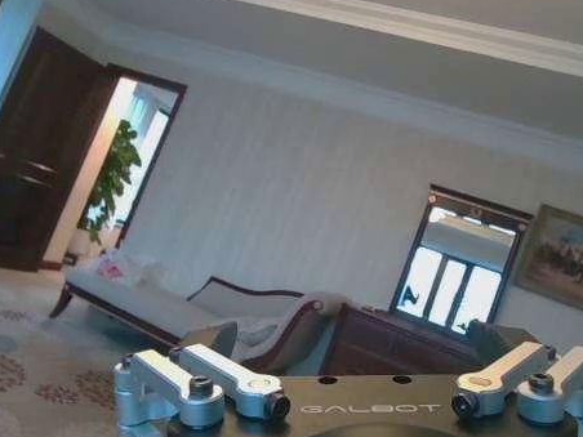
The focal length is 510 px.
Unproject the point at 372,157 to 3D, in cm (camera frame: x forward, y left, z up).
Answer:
(430.7, -69.0, 51.7)

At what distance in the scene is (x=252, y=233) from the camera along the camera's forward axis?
4.560 m

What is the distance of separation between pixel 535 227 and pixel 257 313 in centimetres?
233.2

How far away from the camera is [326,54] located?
13.498 feet

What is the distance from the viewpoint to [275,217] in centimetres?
451.3

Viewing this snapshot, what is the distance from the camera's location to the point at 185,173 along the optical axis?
16.066 feet

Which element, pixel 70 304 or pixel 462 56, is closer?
pixel 462 56

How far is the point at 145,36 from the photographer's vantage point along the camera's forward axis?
17.304 ft

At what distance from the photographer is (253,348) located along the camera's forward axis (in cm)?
361.2

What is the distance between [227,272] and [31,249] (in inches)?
83.70

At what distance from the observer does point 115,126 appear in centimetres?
559.2

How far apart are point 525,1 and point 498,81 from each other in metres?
0.758

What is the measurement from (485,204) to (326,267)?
4.561 ft

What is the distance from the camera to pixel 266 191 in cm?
458.4

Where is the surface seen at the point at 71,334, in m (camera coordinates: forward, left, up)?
(3.908, 1.638, -0.869)

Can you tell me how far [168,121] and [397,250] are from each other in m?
2.397

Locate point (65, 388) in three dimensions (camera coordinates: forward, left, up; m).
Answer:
(3.026, 1.306, -0.987)

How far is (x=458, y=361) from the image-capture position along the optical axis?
10.842 ft

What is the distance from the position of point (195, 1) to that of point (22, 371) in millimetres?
2916

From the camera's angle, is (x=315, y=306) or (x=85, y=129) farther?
(x=85, y=129)
